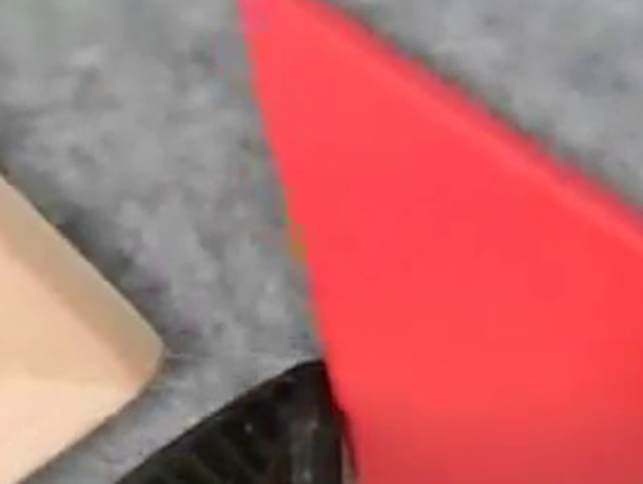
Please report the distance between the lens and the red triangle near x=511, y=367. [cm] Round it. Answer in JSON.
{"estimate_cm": 11}
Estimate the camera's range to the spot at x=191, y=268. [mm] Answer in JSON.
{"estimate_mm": 115}
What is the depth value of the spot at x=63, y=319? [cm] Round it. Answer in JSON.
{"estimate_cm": 11}
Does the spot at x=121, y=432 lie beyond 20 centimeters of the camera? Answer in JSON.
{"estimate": false}
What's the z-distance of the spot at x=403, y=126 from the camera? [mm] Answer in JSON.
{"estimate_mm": 99}
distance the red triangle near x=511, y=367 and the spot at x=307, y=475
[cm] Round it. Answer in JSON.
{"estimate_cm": 2}
